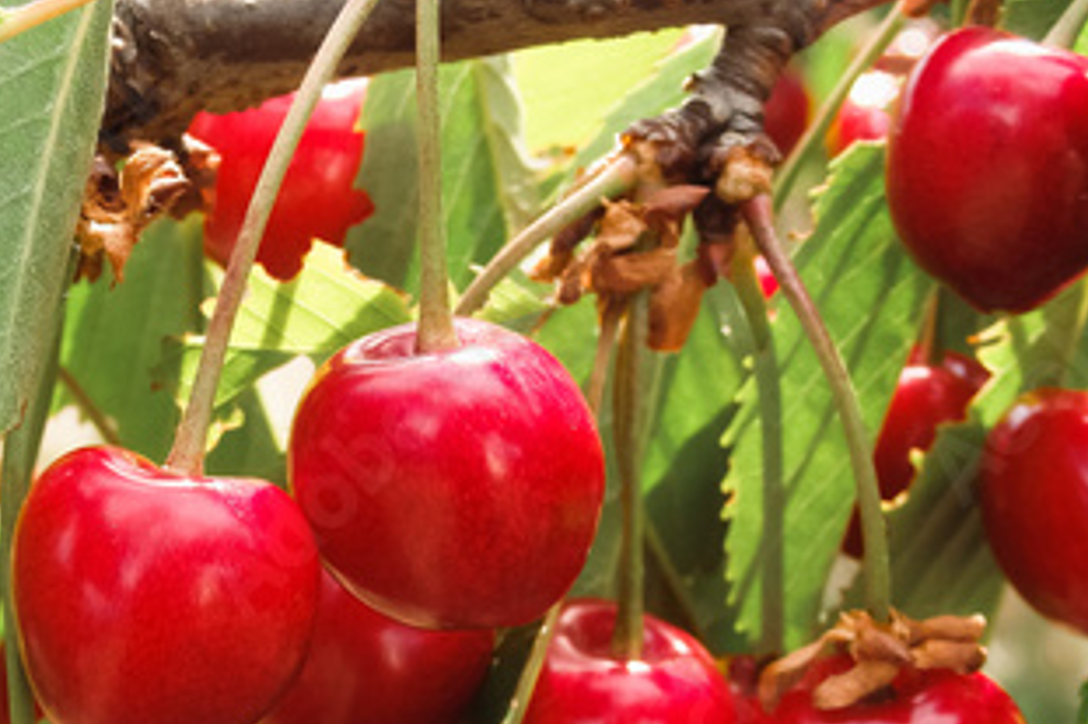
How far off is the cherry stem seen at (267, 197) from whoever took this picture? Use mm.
I'd estimate 199 mm.
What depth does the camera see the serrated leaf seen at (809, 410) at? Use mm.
250 mm or so.
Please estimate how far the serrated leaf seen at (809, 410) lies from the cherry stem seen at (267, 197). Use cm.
Straight line: 6.8 cm.
